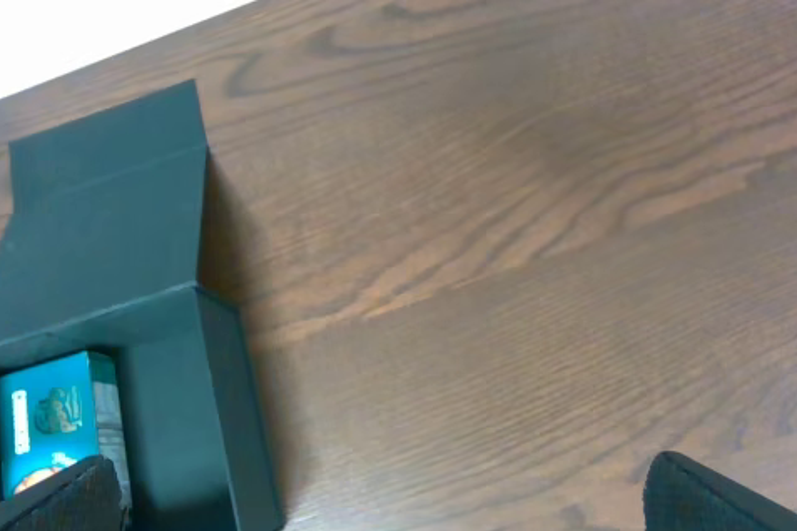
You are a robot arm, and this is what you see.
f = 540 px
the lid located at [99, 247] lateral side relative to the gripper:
Left
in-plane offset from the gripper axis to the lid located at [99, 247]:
22.3 centimetres to the left, 7.2 centimetres down
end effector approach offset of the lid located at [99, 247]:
33.7 centimetres
